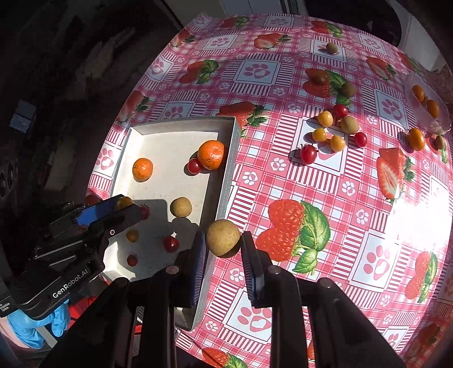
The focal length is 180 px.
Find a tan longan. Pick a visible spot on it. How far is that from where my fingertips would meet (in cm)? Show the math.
Where the fingertips would meet: at (223, 241), depth: about 12.9 cm
Tan longan: at (222, 237), depth: about 11.1 cm
Ahead = object depth - fingertip depth = 11.1 - 12.9 = -1.8 cm
Right of the fingertips: about -0.1 cm
Down from the fingertips: about -0.8 cm
Straight-line distance = sqrt(ahead^2 + right^2 + down^2) = sqrt((-1.8)^2 + (-0.1)^2 + (-0.8)^2) = 2.0 cm
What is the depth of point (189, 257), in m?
0.089
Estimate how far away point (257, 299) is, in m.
0.065
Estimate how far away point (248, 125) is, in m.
0.241
